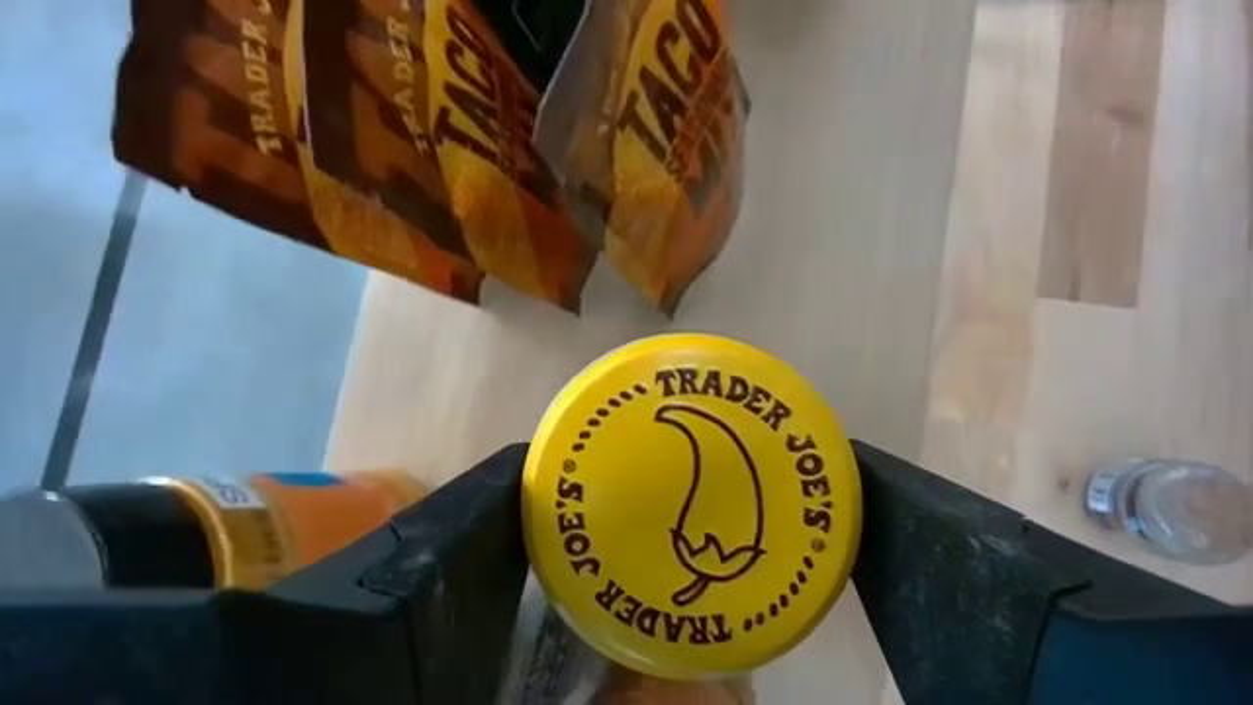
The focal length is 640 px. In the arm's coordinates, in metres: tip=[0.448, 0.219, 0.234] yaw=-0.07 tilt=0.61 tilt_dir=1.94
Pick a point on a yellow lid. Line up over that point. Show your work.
Yellow lid: pixel (688, 504)
Where the gripper would land: (688, 468)
Error right in the image ≈ 0.004 m
Error up in the image ≈ -0.006 m
Image right, in the arm's axes = (cos(yaw), sin(yaw)) = (cos(-0.07), sin(-0.07)) = (0.998, -0.070)
Image up, in the arm's axes = (-sin(yaw), cos(yaw)) = (0.070, 0.998)
Move = error right × image right + error up × image up = 0.004 × (0.998, -0.070) + (-0.006) × (0.070, 0.998) = (0.004, -0.006) m
Goal = tip + move = (0.448, 0.219) + (0.004, -0.006) = (0.452, 0.213) m
Length of the move = √(0.004² + (-0.006)²) = 0.007 m
Lined up to begin with (within 0.02 m)? 0.007 < 0.02, so yes
